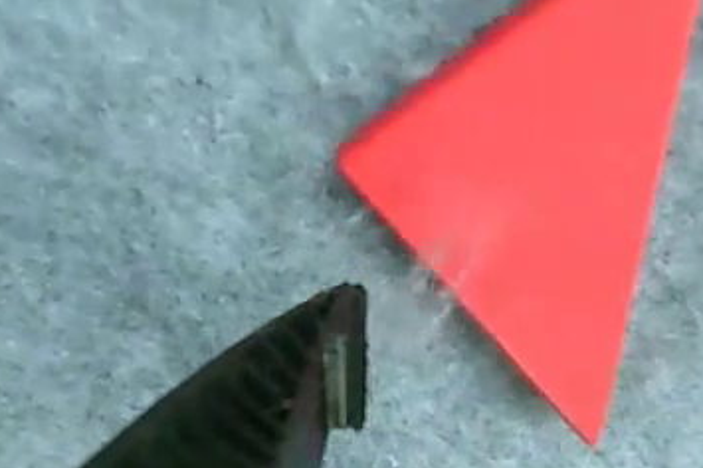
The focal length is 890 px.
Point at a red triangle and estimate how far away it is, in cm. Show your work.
Position in the image: (513, 167)
Opposite edges: (402, 97), (665, 157)
Apparent size = √((665 - 402)² + (157 - 97)²) = 270 px
Actual size ≈ 4.0 cm
Depth = focal length · actual size / apparent size = 890 · 4.0 / 270 = 13.2 cm
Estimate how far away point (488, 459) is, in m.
0.167
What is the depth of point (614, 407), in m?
0.162
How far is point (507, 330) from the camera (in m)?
0.145
